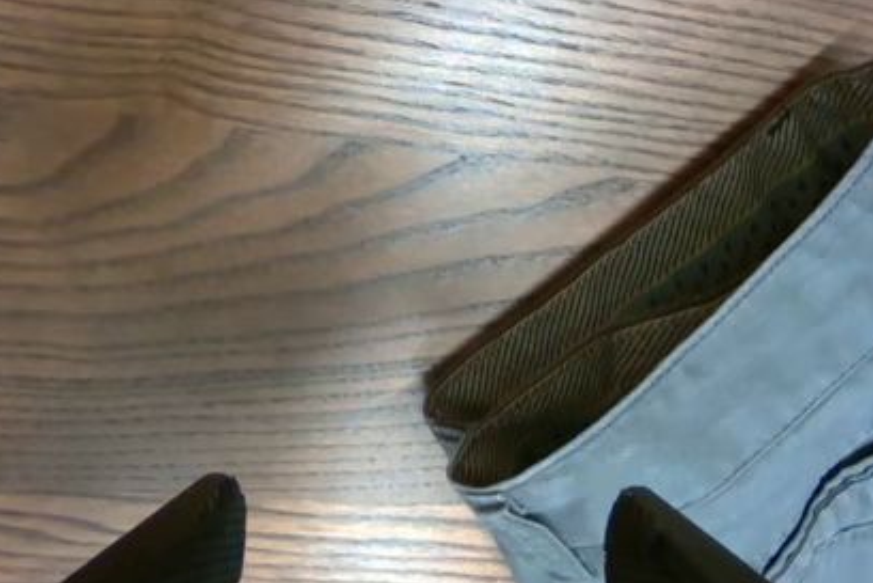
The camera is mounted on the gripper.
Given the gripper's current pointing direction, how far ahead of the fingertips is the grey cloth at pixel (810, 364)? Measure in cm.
11.3 cm
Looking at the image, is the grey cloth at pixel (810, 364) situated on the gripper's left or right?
right
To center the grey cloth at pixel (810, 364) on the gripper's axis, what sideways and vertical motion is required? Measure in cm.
12.1 cm right / 5.1 cm down
